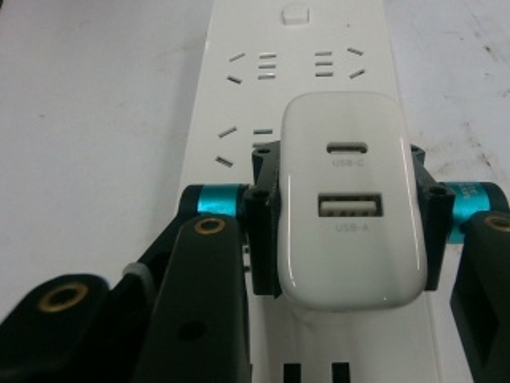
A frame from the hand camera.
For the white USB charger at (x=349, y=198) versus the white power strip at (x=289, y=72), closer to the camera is the white USB charger.
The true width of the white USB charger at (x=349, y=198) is 34 millimeters.
